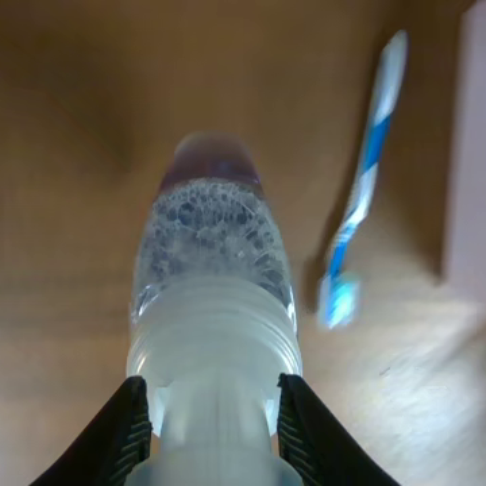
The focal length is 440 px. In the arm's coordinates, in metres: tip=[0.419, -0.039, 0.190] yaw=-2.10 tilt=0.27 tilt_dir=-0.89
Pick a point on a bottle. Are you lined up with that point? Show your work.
Bottle: pixel (212, 305)
Going straight down, the gripper lands at: (215, 399)
Offset right in the picture ≈ -0.001 m
Offset up in the picture ≈ 0.019 m
Picture right, in the arm's axes = (cos(yaw), sin(yaw)) = (cos(-2.10), sin(-2.10)) = (-0.505, -0.863)
Picture up, in the arm's axes = (-sin(yaw), cos(yaw)) = (0.863, -0.505)
Move = offset right × picture right + offset up × picture up = -0.001 × (-0.505, -0.863) + 0.019 × (0.863, -0.505) = (0.017, -0.009) m
New position = tip + move = (0.419, -0.039) + (0.017, -0.009) = (0.436, -0.048) m
Distance to move = √(0.017² + (-0.009)²) = 0.019 m
Lined up (within 0.02 m)? 0.019 < 0.02, so yes
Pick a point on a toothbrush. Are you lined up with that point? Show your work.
Toothbrush: pixel (342, 284)
Going straight down, the gripper lands at: (215, 399)
Offset right in the picture ≈ 0.103 m
Offset up in the picture ≈ -0.031 m, ignoring height (the point only appears above the landing spot because of the viewpoint)
Picture right, in the arm's axes = (cos(yaw), sin(yaw)) = (cos(-2.10), sin(-2.10)) = (-0.505, -0.863)
Picture up, in the arm's axes = (-sin(yaw), cos(yaw)) = (0.863, -0.505)
Move = offset right × picture right + offset up × picture up = 0.103 × (-0.505, -0.863) + (-0.031) × (0.863, -0.505) = (-0.079, -0.073) m
New position = tip + move = (0.419, -0.039) + (-0.079, -0.073) = (0.340, -0.112) m
Distance to move = √((-0.079)² + (-0.073)²) = 0.108 m
Lined up (within 0.02 m)? 0.108 ≥ 0.02, so no
